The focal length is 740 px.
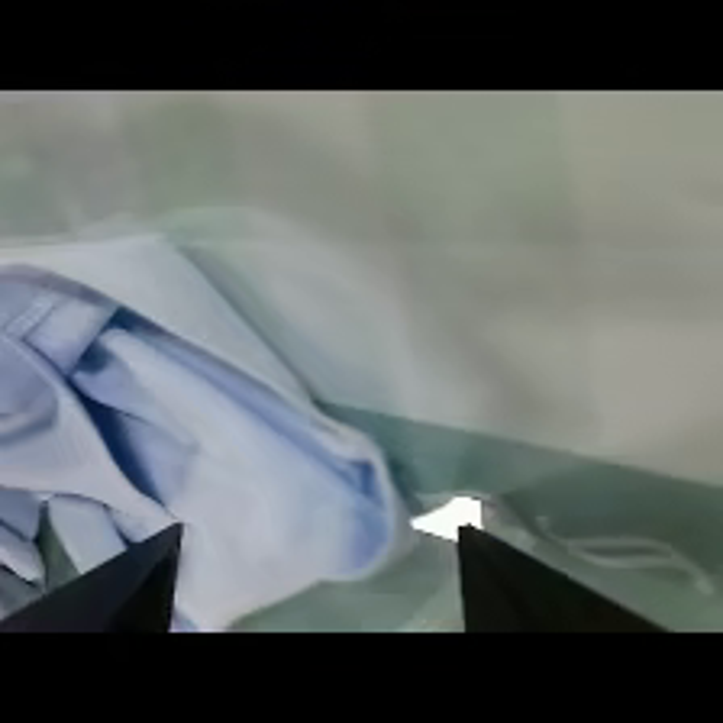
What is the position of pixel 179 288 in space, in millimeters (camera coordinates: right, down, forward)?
(-35, -30, 195)

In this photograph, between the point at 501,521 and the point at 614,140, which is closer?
the point at 614,140

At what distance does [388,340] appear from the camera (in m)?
0.160

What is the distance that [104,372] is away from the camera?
0.711ft

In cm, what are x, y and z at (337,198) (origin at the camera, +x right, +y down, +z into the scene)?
(0.5, -4.3, 15.5)

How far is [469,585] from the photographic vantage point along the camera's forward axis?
18.0cm

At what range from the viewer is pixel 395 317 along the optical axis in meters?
0.157

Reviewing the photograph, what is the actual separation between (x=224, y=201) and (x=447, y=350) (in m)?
0.067

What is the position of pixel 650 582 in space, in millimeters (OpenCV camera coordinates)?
(63, 34, 139)

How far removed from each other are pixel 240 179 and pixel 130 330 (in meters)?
0.060

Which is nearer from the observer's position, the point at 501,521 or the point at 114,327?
the point at 501,521

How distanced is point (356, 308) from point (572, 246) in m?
0.051

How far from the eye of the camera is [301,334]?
0.583 feet

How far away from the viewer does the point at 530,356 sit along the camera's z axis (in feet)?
0.454

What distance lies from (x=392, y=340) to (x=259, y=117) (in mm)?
56

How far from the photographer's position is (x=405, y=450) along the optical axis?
0.556 feet

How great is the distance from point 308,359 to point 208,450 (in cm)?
4.4

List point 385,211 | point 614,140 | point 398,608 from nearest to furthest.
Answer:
point 614,140
point 385,211
point 398,608

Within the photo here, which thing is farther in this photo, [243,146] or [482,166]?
[243,146]

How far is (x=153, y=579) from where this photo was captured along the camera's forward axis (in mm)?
167

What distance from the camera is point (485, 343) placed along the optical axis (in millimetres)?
144

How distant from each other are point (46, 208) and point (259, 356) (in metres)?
0.097

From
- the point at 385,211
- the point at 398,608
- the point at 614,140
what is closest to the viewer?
the point at 614,140
